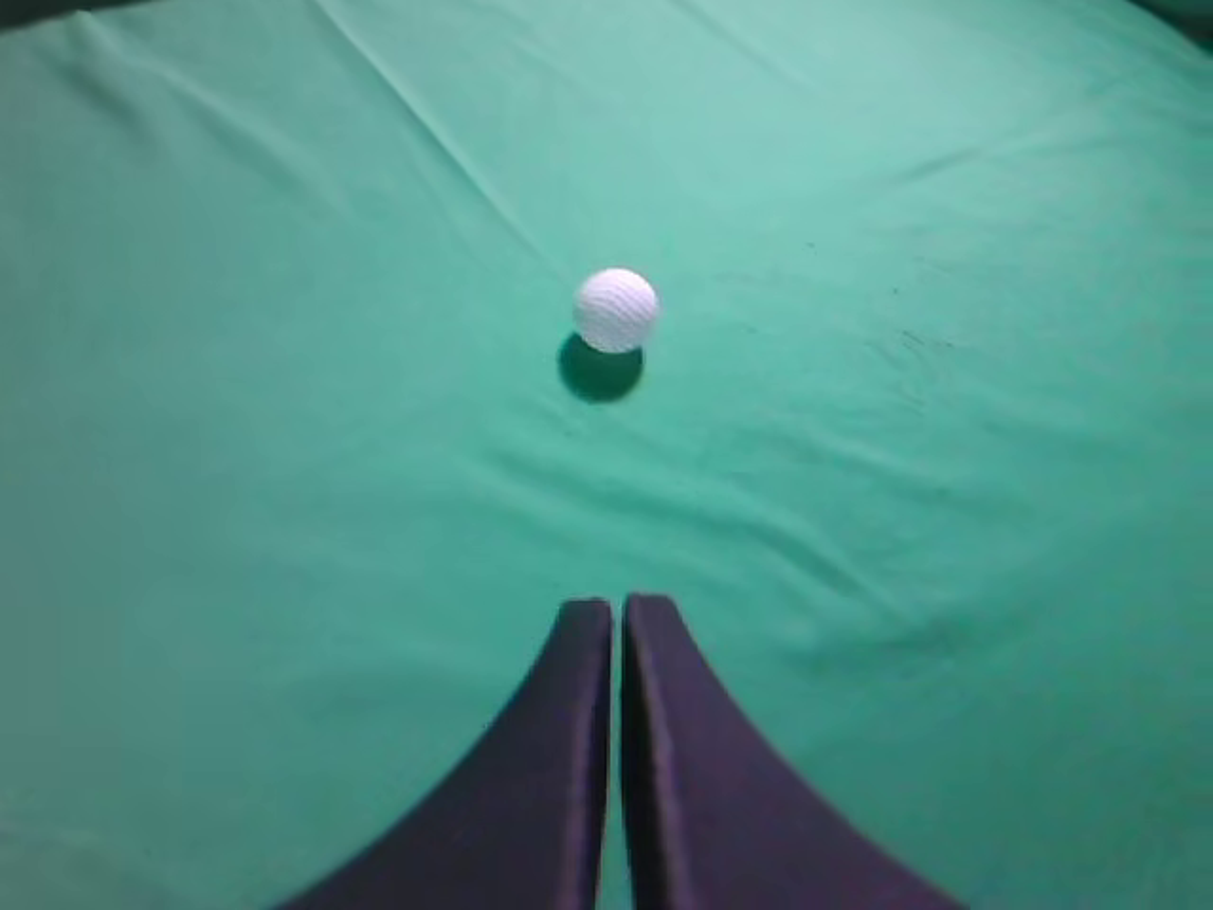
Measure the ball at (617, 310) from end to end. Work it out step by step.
Actual span ≈ 3.9 cm
Endpoints: (617, 268), (617, 353)
Span in the image = 353 - 268 = 85 px
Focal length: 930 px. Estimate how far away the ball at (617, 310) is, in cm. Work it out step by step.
Depth = focal length · actual span / span in the image = 930 · 3.9 / 85 = 42.7 cm
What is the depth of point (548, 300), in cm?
46.6
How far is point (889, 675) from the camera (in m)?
0.37
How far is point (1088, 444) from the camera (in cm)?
45.5
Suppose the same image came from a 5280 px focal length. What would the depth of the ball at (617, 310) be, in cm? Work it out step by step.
Depth = focal length · actual span / span in the image = 5280 · 3.9 / 85 = 242.3 cm
